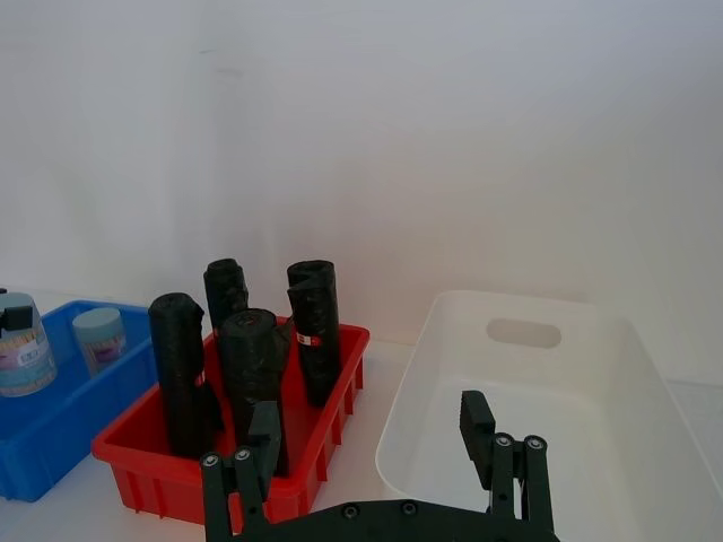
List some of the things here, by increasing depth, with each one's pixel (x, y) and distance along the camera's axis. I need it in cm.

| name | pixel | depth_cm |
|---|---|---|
| black plastic bag roll | [253, 349] | 32.8 |
| red plastic basket | [148, 478] | 34.3 |
| blue plastic basket | [44, 434] | 37.8 |
| plastic jar | [27, 365] | 38.0 |
| white plastic bin | [625, 464] | 38.6 |
| black plastic bag roll | [192, 414] | 39.7 |
| black plastic bag roll | [312, 296] | 43.1 |
| black plastic bag roll | [226, 290] | 44.9 |
| plastic jar | [99, 333] | 50.5 |

